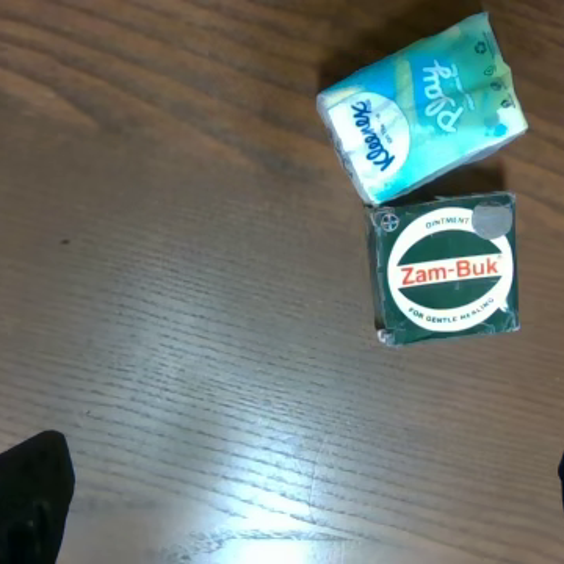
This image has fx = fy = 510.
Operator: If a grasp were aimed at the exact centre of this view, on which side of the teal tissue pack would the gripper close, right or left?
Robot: Left.
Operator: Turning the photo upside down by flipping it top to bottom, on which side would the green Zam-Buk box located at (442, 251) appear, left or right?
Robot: Right.
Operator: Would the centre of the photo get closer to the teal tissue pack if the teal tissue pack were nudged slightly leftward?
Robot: Yes.
